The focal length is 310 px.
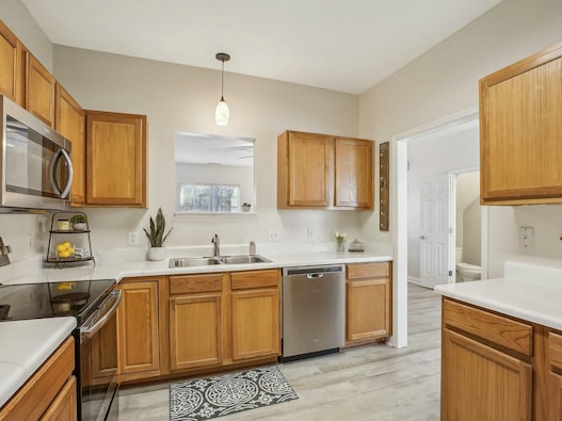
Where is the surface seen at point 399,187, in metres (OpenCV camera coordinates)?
(1.19, -0.23, 3.04)

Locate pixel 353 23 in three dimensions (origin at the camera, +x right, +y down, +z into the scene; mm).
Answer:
(558, -1415, 2356)

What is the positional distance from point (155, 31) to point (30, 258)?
1946mm

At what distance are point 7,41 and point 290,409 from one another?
260cm

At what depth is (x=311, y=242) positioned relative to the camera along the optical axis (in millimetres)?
3473

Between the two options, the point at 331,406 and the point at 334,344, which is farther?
the point at 334,344

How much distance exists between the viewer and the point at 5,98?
1348 mm

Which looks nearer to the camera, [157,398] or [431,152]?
[157,398]

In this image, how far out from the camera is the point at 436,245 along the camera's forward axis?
5091 mm

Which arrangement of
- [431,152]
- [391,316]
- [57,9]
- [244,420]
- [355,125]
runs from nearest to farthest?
1. [244,420]
2. [57,9]
3. [391,316]
4. [355,125]
5. [431,152]

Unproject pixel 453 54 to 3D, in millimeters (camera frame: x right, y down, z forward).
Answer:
(1366, -1225, 2381)

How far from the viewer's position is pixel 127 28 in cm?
254

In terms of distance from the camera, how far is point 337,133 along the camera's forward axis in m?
3.62

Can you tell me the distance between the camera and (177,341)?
8.07ft

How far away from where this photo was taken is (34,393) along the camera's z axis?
975 mm

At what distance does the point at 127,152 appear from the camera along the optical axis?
8.75 feet

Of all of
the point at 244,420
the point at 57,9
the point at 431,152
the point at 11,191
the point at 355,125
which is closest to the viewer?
the point at 11,191

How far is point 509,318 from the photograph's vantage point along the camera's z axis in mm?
1348

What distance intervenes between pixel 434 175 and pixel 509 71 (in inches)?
151

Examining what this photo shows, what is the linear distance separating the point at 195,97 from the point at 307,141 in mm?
1172

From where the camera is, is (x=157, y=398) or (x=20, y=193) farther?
(x=157, y=398)

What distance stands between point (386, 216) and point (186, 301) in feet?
6.76

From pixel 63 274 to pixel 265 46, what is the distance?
2.33 m
